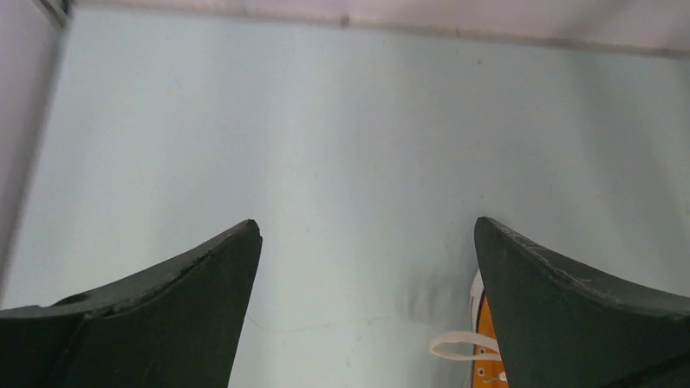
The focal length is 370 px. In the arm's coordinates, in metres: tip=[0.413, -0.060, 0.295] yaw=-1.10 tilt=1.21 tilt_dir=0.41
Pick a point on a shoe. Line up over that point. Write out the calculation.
Shoe: pixel (488, 371)
Where the gripper would land: (325, 277)
Error right in the picture ≈ 0.170 m
Error up in the picture ≈ -0.096 m
Picture right, in the arm's axes = (cos(yaw), sin(yaw)) = (cos(-1.10), sin(-1.10)) = (0.454, -0.891)
Picture up, in the arm's axes = (-sin(yaw), cos(yaw)) = (0.891, 0.454)
Move = error right * picture right + error up * picture up = 0.170 * (0.454, -0.891) + (-0.096) * (0.891, 0.454) = (-0.008, -0.195) m
New position = tip + move = (0.413, -0.060) + (-0.008, -0.195) = (0.405, -0.255) m
Length of the move = sqrt((-0.008)^2 + (-0.195)^2) = 0.195 m
Already lined up (within 0.02 m)? 0.195 >= 0.02, so no
